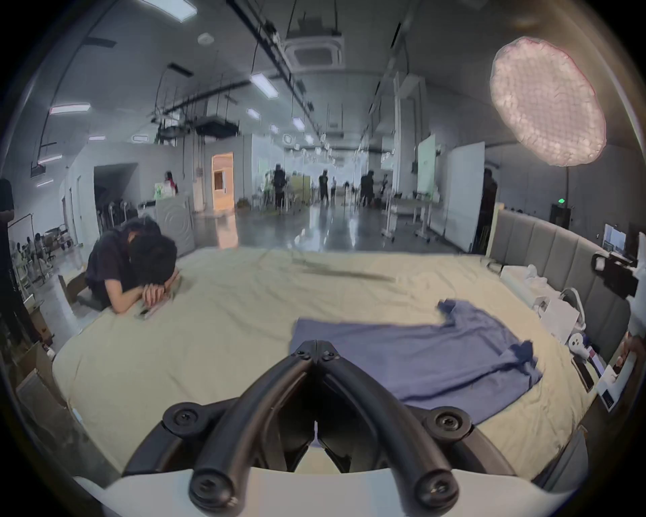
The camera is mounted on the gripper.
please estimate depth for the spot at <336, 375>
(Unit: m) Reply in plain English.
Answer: In camera coordinates, the spot at <336, 375> has a depth of 0.071 m.
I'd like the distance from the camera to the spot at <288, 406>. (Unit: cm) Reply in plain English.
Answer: The z-distance from the camera to the spot at <288, 406> is 6.6 cm.
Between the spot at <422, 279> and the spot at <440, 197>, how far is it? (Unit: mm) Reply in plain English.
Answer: The direct distance between the spot at <440, 197> and the spot at <422, 279> works out to 3712 mm.
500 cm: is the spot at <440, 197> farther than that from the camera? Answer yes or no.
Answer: no
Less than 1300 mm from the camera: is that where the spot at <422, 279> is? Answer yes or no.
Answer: yes
